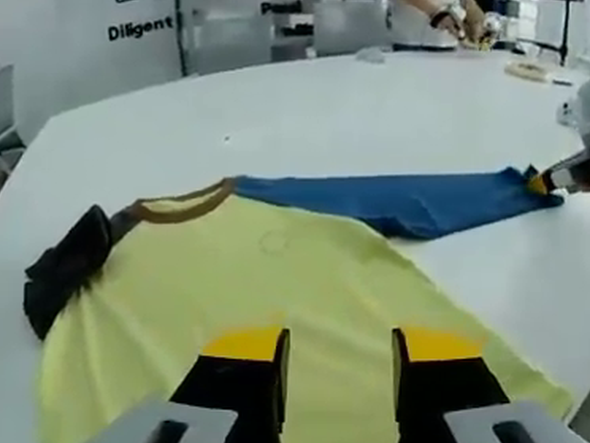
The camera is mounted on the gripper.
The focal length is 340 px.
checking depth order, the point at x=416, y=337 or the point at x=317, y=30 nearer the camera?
point at x=416, y=337
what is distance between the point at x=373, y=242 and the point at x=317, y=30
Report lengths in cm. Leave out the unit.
218.0
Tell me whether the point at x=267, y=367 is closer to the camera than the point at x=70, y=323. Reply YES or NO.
YES
